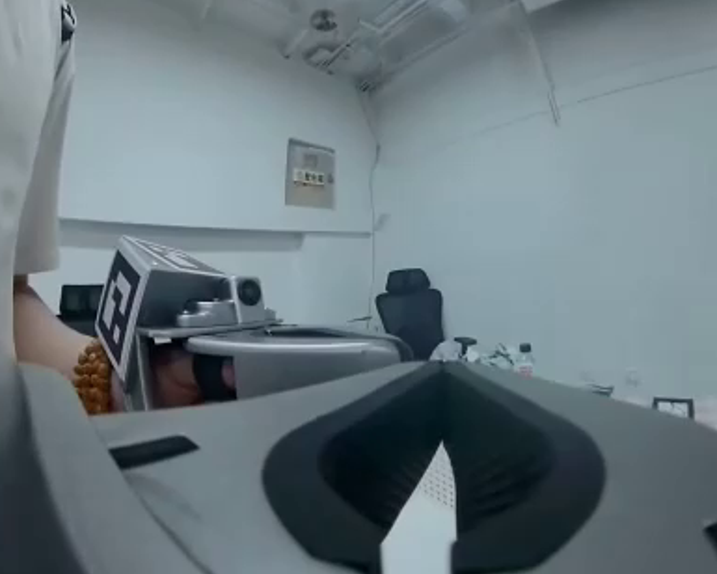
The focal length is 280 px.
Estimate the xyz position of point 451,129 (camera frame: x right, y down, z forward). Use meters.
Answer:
(0.648, -1.161, 1.777)

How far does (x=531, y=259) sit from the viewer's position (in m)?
1.47

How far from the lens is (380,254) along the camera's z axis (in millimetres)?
2545

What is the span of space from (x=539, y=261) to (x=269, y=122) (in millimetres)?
2115

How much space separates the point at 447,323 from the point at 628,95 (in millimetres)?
1939

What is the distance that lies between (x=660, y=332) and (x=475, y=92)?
1.98 meters

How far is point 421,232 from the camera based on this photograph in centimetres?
213.2

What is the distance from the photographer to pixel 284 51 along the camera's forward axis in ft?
5.96

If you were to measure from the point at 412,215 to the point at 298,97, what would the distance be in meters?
1.34

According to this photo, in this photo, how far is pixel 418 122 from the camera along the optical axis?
2.02 meters

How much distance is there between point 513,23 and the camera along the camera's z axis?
120.1 cm

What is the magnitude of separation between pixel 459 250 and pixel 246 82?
1.99m

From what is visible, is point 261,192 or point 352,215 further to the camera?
point 352,215

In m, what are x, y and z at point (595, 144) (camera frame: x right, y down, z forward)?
(1.275, -0.742, 1.033)

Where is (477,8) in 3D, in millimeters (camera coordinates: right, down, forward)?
(745, -2037, 1286)

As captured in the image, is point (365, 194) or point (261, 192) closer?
point (261, 192)

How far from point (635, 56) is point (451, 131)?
1369 millimetres

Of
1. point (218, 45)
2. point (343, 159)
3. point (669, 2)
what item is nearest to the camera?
point (669, 2)

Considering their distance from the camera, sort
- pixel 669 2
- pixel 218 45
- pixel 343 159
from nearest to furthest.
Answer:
pixel 669 2 < pixel 218 45 < pixel 343 159

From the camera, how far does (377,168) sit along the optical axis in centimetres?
246.9

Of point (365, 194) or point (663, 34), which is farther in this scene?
point (365, 194)

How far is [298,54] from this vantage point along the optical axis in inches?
75.07

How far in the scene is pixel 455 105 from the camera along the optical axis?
1716mm
